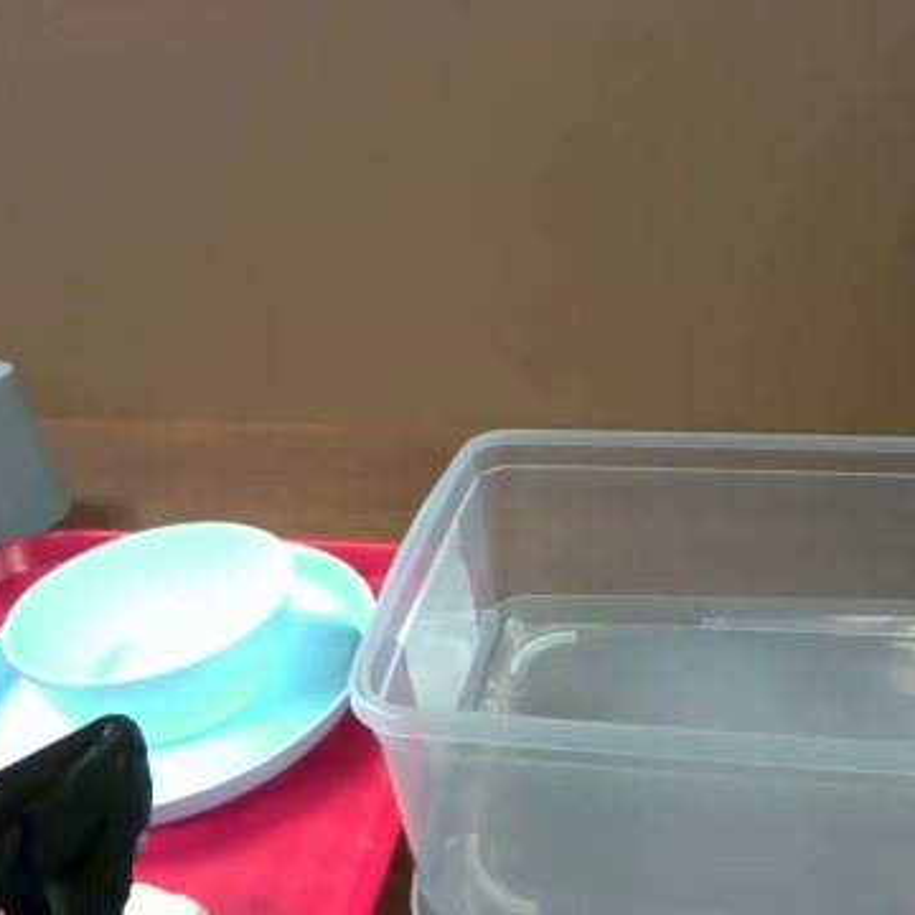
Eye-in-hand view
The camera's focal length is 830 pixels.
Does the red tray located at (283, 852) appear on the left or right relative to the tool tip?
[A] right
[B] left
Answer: B
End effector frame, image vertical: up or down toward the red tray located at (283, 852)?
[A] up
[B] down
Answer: B
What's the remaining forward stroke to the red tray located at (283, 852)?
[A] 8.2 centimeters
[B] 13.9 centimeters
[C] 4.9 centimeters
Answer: B
